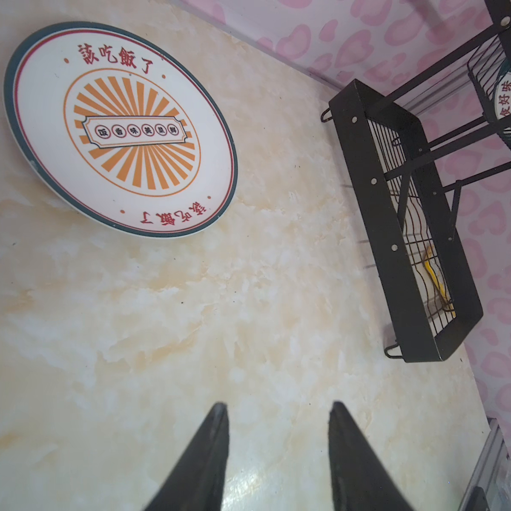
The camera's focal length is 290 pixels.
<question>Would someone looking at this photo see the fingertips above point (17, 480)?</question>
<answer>Yes.</answer>
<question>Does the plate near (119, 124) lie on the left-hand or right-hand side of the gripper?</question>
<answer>Left for the plate near (119, 124).</answer>
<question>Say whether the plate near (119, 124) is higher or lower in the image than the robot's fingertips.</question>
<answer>The plate near (119, 124) is higher in the image.</answer>
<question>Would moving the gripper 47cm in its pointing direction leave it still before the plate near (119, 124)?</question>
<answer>No</answer>
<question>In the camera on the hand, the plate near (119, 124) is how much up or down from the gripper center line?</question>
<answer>7.1cm up.</answer>
